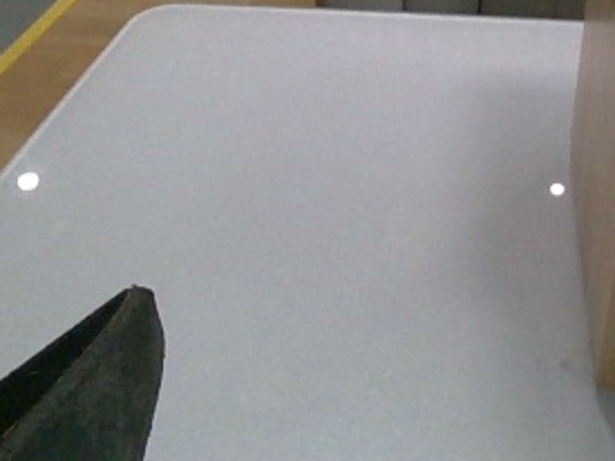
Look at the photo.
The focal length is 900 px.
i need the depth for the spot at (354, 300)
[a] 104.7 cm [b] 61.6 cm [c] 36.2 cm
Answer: b
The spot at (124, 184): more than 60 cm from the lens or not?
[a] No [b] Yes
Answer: b
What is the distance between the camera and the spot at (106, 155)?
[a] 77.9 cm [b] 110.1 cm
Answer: a
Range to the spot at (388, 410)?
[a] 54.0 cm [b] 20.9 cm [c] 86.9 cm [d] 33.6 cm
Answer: a
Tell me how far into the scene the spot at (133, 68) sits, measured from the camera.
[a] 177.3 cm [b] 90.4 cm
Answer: b
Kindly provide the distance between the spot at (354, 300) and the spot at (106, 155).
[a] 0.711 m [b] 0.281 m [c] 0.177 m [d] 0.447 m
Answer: b
